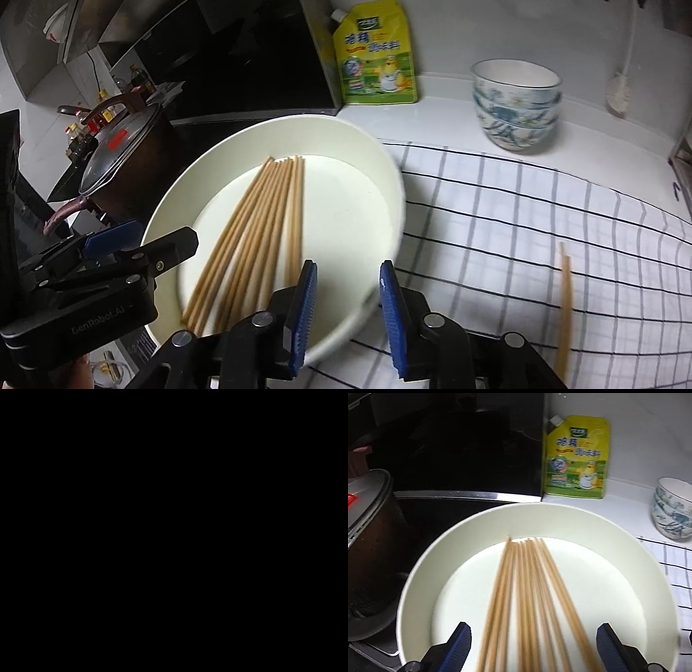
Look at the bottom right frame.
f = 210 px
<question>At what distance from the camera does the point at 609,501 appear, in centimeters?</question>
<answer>Around 43.9cm.</answer>
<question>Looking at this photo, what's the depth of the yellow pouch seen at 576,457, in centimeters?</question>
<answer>Around 40.9cm.</answer>
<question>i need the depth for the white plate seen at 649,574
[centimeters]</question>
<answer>Around 21.9cm.</answer>
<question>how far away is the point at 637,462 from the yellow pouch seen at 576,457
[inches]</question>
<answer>Around 5.3in.</answer>
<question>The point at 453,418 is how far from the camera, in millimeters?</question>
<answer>Around 349mm.</answer>
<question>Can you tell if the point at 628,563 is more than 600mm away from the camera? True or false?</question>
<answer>False.</answer>
